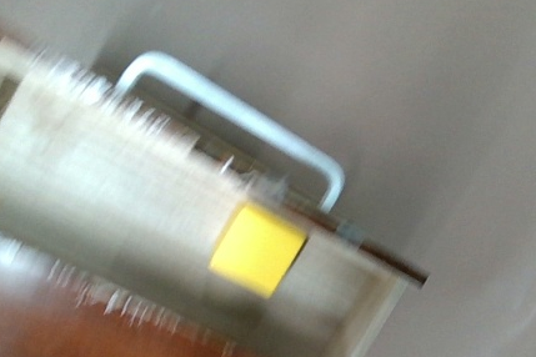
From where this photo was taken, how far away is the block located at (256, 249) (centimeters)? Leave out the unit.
34.1

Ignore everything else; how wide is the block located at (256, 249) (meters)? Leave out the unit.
0.054

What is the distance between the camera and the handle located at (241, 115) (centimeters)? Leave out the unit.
47.6

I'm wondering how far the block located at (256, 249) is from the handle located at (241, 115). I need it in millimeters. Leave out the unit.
188

